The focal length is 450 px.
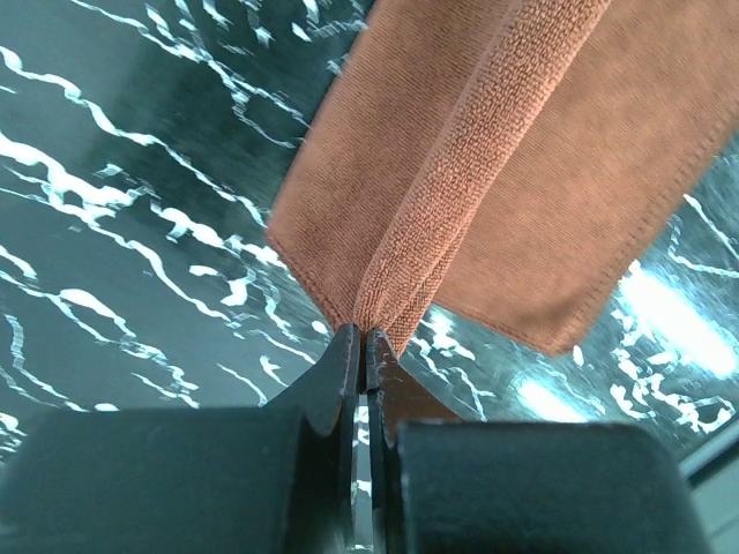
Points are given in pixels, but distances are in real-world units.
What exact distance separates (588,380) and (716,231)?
110 millimetres

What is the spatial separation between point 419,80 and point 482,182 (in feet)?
0.18

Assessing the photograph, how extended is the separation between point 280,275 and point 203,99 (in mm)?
90

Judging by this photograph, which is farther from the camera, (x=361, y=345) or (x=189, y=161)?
(x=189, y=161)

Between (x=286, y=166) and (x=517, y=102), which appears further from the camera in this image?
(x=286, y=166)

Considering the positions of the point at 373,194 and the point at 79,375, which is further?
the point at 79,375

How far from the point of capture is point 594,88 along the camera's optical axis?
204 mm

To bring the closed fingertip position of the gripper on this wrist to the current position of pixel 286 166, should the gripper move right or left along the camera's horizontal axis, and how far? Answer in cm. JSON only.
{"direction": "left", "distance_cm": 3.8}

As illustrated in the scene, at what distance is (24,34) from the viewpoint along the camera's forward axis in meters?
0.18

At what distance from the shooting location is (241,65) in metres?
0.20

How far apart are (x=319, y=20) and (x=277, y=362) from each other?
17.4 cm

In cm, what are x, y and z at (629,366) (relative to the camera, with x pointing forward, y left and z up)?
(27.7, -16.0, -5.3)

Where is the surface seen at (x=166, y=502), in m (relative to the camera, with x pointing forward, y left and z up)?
(0.031, 0.014, -0.016)

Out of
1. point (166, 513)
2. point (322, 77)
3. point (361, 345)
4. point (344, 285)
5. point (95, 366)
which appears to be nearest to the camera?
point (166, 513)

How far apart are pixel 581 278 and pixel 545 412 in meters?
0.10

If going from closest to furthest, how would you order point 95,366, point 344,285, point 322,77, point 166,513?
point 166,513
point 344,285
point 322,77
point 95,366

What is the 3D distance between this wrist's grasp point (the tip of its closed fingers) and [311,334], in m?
0.11

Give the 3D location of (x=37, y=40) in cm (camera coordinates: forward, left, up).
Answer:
(18.7, 14.0, 10.1)

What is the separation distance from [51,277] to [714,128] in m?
0.34

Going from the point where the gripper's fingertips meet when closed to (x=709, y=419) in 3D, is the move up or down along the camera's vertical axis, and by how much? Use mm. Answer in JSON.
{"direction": "down", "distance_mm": 74}

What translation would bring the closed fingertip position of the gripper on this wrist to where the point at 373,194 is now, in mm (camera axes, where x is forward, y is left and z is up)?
(22, -3, 52)

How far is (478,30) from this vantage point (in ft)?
0.53

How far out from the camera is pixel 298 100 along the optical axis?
7.99 inches

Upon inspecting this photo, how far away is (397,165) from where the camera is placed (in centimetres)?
16.8

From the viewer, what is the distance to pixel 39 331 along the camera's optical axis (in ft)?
0.79

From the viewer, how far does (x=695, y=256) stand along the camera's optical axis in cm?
24.9

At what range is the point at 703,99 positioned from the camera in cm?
21.2
